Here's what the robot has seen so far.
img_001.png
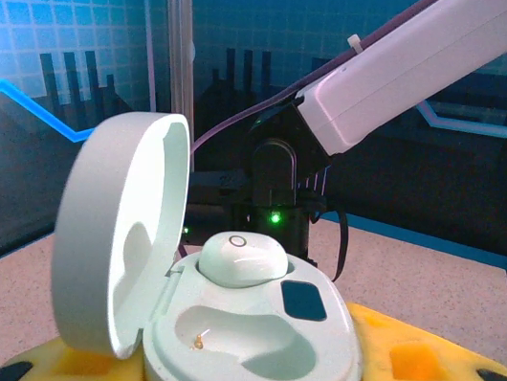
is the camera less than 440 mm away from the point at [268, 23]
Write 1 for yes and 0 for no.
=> 0
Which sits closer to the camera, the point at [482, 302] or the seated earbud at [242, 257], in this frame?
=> seated earbud at [242, 257]
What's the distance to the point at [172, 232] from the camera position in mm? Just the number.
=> 98
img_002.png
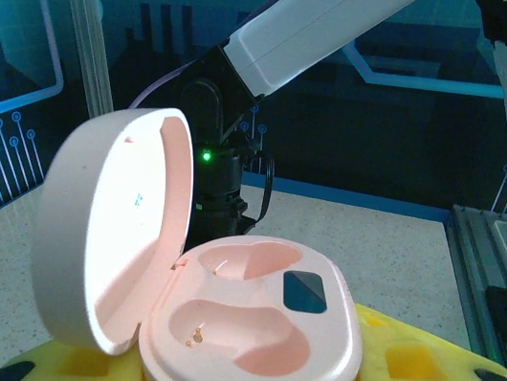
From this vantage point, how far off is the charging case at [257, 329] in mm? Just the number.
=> 68
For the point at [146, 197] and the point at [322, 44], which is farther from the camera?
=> point at [322, 44]
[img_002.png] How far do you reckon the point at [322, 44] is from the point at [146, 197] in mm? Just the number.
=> 239
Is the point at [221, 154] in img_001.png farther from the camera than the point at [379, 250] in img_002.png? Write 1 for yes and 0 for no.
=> 1
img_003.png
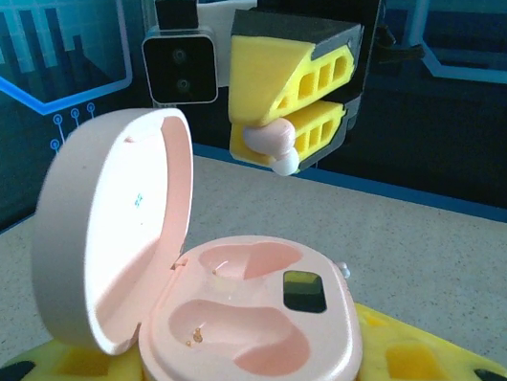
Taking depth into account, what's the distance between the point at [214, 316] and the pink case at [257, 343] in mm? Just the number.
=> 10
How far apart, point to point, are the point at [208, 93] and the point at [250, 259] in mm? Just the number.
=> 158
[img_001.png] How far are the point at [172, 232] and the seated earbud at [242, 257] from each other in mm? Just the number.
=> 24
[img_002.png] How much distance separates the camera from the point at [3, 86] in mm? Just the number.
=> 600
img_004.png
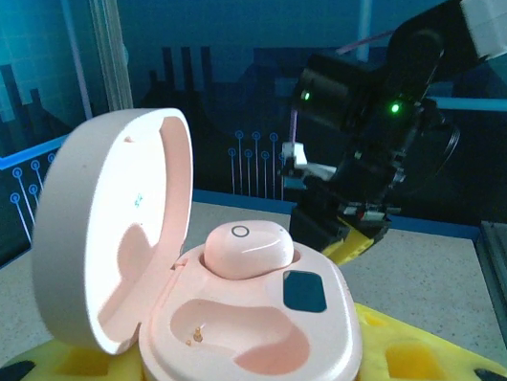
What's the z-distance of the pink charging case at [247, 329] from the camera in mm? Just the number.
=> 68
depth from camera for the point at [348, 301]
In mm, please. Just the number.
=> 75
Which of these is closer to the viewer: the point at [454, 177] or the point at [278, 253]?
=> point at [278, 253]
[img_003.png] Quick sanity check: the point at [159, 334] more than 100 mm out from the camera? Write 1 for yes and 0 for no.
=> 0
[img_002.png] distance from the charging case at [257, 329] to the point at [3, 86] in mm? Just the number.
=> 702
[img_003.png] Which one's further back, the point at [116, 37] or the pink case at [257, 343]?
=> point at [116, 37]
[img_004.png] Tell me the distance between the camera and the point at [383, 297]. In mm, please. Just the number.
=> 496
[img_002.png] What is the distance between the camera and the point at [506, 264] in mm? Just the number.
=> 533
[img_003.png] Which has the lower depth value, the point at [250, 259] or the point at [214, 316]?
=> point at [214, 316]
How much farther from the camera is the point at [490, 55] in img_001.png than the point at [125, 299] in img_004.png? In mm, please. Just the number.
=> 174
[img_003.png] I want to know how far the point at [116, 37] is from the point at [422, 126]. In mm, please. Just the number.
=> 586
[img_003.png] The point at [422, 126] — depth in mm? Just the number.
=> 645
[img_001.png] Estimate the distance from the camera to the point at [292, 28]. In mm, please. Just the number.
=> 715
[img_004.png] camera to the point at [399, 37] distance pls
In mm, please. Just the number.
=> 307
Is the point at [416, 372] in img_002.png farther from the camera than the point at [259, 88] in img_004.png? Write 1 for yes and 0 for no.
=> 0
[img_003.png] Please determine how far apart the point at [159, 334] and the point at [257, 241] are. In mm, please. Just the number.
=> 38
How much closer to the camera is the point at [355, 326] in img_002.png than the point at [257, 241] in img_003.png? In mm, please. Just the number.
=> 30
